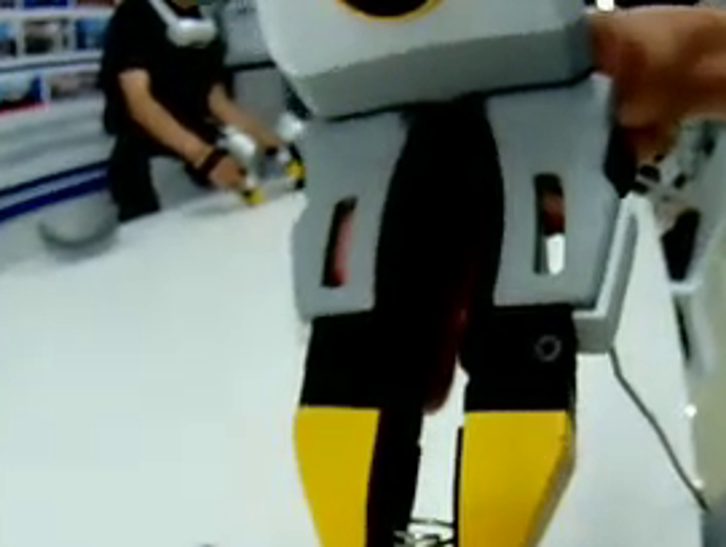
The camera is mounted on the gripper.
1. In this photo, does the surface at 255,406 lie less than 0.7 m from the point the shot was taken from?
Yes
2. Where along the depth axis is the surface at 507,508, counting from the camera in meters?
0.093 m
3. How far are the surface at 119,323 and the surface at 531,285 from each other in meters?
0.676 m
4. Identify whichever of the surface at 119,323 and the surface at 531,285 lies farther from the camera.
The surface at 119,323
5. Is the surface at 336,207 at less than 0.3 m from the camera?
Yes
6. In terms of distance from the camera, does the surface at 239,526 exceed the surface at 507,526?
Yes
